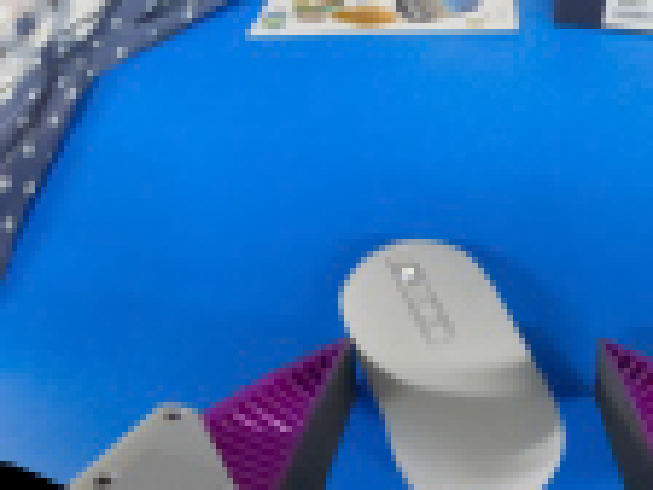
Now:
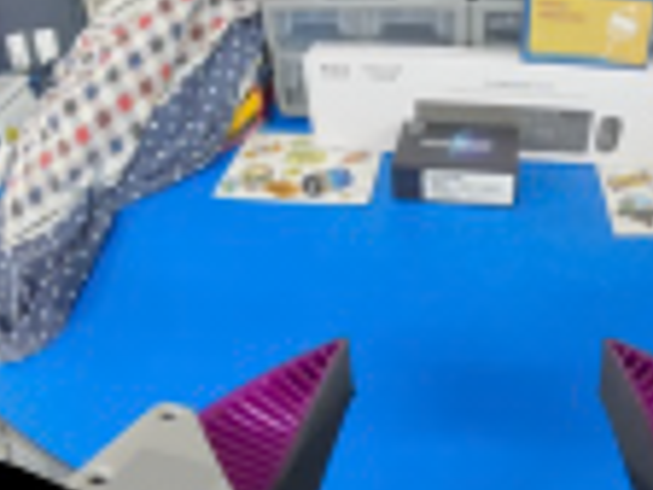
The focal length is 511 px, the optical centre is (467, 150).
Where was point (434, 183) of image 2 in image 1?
out of view
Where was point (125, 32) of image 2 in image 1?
out of view
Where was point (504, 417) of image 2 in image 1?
out of view
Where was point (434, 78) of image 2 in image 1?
out of view
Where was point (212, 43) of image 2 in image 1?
out of view
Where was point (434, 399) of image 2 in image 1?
out of view
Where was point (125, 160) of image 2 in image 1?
out of view
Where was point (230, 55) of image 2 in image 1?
out of view
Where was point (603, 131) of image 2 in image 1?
out of view
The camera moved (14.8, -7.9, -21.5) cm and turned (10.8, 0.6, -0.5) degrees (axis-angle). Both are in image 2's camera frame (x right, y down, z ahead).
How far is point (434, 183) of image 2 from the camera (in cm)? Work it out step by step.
Match in image 1: out of view, so can't triangulate
Depth: about 57.6 cm
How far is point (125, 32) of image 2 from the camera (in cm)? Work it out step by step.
Match in image 1: out of view, so can't triangulate
Depth: about 54.2 cm
